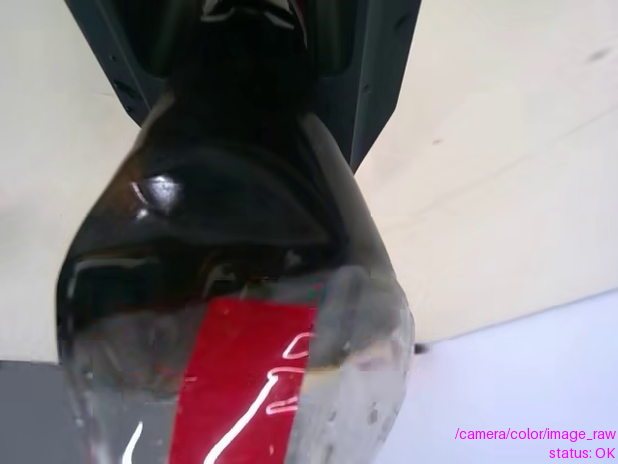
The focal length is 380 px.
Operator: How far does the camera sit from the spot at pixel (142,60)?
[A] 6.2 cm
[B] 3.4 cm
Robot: A
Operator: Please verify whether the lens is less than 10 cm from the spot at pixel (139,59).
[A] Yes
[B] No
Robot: A
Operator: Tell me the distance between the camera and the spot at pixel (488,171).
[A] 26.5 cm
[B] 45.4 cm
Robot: A
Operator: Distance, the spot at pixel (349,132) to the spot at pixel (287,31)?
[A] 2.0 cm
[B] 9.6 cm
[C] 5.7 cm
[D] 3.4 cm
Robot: A
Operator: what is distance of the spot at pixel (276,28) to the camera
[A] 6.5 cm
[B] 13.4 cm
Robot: A
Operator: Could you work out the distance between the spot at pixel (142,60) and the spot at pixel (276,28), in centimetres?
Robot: 2.3 cm
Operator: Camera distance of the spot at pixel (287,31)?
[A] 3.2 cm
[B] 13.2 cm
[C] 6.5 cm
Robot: C
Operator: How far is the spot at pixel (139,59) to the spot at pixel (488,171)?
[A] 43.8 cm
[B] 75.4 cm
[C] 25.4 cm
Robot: C
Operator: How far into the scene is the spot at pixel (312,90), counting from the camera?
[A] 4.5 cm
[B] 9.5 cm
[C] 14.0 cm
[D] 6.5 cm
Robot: D
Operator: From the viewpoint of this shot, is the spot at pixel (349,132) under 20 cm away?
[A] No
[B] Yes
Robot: B
